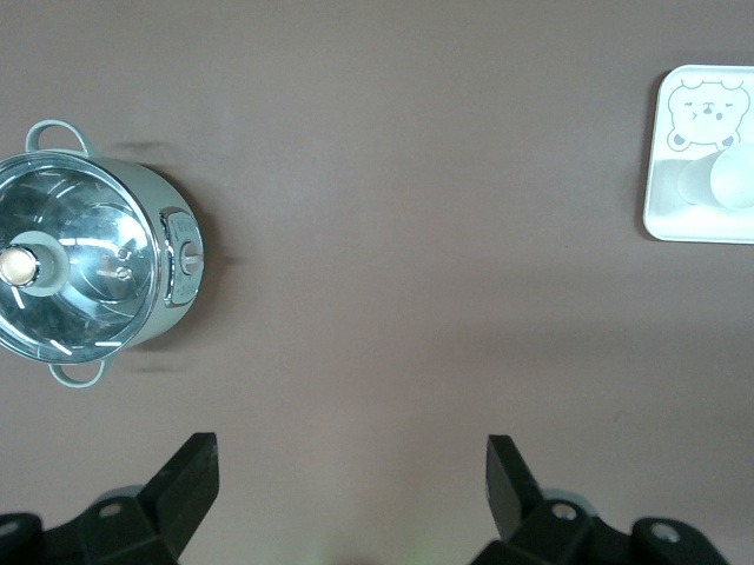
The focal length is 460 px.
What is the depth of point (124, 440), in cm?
68.5
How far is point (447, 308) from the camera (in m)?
0.64
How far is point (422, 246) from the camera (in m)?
0.62
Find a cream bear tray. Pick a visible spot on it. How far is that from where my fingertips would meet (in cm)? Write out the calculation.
Where the fingertips would meet: at (352, 460), depth ≈ 16.4 cm
Cream bear tray: at (700, 183), depth ≈ 58.4 cm
Forward = object depth − fingertip depth = 58.4 − 16.4 = 42.0 cm
Right of the fingertips ≈ 42.3 cm
Down from the fingertips ≈ -19.7 cm
Straight-line distance = √(forward² + right² + down²) = √(42.0² + 42.3² + (-19.7)²) = 62.8 cm
